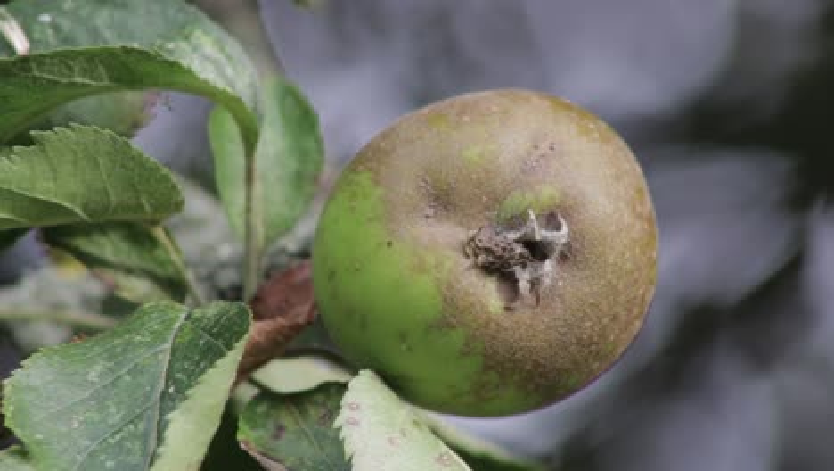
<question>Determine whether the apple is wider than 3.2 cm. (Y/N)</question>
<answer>Y</answer>
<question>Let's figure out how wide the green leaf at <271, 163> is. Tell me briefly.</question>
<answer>Probably around 2.5 cm.</answer>
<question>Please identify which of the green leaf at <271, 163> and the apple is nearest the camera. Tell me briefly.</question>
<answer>It looks like the apple is nearer.</answer>
